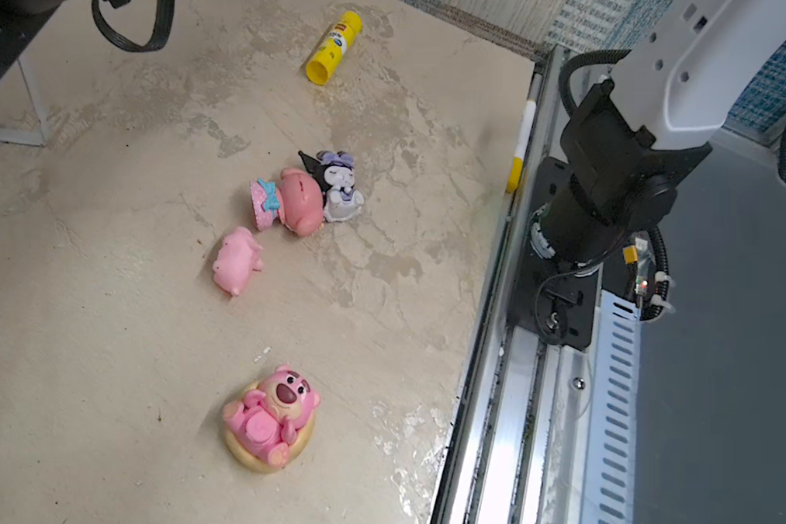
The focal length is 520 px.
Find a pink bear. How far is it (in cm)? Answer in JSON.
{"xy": [268, 422], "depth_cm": 31.7}
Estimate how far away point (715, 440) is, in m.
0.42
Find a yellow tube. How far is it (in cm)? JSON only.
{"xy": [345, 31], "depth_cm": 54.4}
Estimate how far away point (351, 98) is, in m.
0.53
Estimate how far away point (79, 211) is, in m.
0.40
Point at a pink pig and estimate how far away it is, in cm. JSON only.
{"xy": [237, 261], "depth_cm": 37.7}
